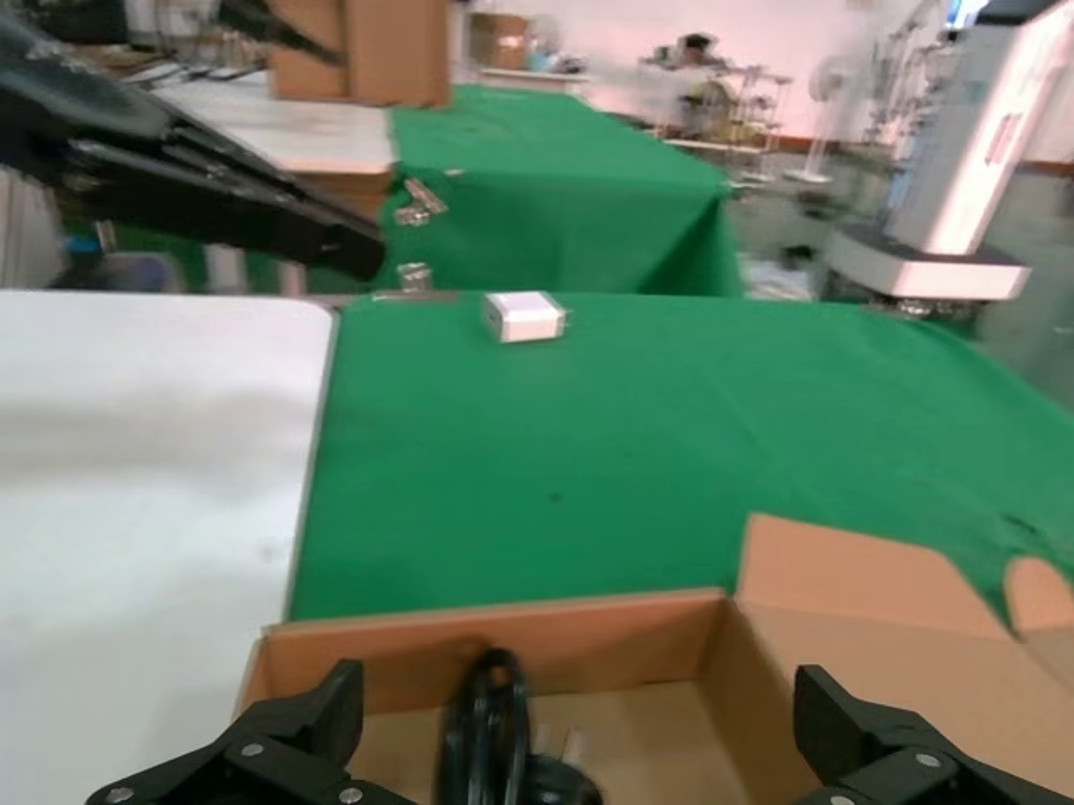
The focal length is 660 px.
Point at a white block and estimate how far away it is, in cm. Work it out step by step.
Position in the image: (521, 317)
Endpoints: (485, 316), (566, 316)
Size in pixels = 566 − 485 = 81 px
True size ≈ 6.9 cm
Distance from the camera = focal length × true size / size in pixels = 660 × 6.9 / 81 = 56.2 cm
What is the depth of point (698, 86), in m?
5.126
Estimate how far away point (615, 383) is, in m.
0.518
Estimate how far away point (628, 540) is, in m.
0.365
